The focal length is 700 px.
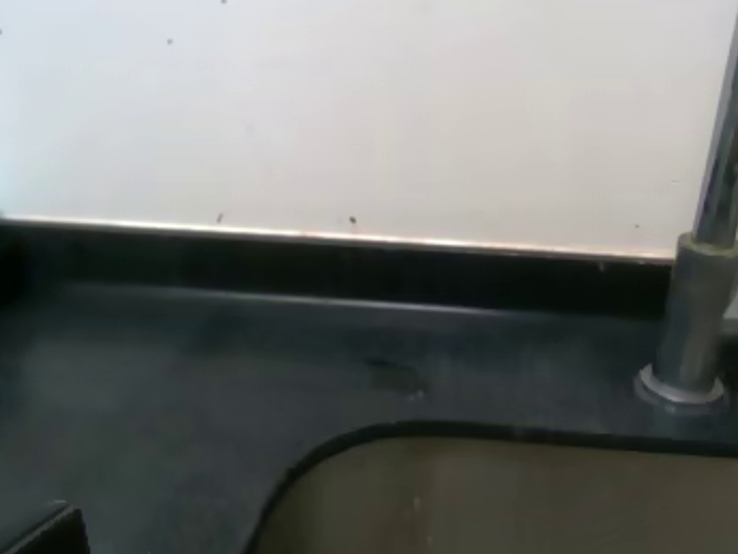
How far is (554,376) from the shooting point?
1.467 feet

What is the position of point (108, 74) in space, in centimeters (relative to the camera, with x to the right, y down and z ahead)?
(-18.1, -14.1, 51.5)

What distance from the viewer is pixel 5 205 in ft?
1.869

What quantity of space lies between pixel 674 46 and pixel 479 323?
229 mm

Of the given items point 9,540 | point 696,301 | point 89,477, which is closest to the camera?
point 9,540

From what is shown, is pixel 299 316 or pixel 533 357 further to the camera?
pixel 299 316

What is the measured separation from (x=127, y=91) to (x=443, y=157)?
228 mm

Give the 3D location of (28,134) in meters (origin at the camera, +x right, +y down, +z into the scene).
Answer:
(-0.249, -0.104, 0.543)

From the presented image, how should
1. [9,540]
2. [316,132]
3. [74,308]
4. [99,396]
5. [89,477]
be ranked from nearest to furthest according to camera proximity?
[9,540] → [89,477] → [99,396] → [316,132] → [74,308]

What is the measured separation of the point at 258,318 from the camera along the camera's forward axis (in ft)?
1.729

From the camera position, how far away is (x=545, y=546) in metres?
0.424

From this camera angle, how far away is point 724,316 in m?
0.392

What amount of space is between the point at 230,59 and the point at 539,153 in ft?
0.730

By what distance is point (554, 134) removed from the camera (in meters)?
0.482

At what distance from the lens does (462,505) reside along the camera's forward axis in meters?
0.421

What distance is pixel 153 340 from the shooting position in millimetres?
502

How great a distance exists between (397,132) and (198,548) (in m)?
0.304

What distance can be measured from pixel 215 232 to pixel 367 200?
0.389 feet

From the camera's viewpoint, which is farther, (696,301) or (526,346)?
(526,346)

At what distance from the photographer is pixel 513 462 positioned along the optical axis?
404 millimetres

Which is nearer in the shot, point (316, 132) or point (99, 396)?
point (99, 396)

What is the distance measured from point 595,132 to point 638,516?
0.836 ft

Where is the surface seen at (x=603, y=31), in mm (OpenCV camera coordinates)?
(153, -159, 452)
